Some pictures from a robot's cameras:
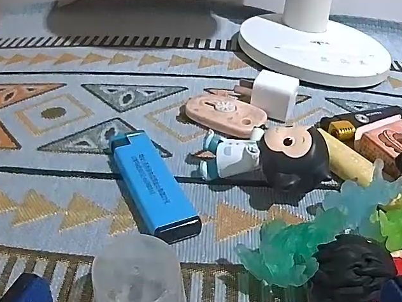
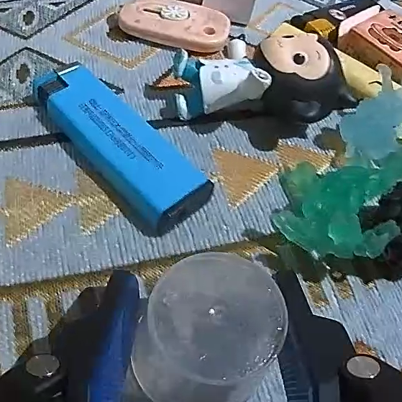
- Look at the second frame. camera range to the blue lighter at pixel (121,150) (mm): 150
